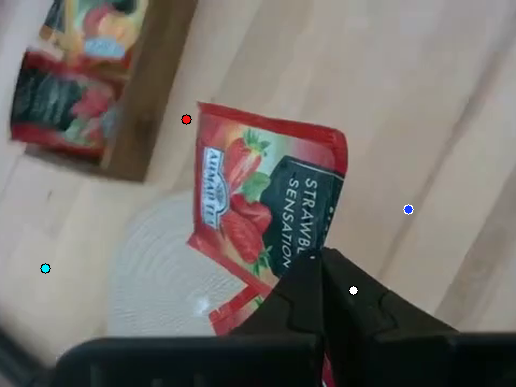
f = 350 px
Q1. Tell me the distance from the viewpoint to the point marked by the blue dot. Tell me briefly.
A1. It's about 24.9 cm away.

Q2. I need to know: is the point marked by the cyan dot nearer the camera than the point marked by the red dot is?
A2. No.

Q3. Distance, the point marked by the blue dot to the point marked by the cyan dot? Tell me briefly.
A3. Approximately 36.1 cm.

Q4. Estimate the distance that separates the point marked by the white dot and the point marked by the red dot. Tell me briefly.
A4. ~27.8 cm

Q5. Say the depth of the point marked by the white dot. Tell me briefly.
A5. It's 7.4 cm away.

